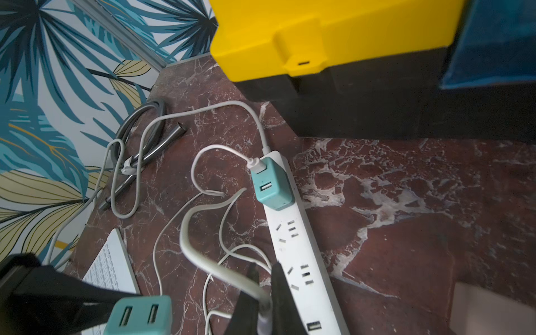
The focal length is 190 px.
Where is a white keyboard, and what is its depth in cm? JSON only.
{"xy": [110, 274], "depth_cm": 36.8}
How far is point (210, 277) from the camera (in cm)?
25.9
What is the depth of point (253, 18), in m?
0.114
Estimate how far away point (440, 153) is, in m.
0.180
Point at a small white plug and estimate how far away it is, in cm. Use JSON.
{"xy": [255, 165], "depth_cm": 17.6}
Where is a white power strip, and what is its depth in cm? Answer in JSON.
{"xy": [296, 249], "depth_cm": 19.1}
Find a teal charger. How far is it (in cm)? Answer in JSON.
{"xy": [140, 314], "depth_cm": 14.0}
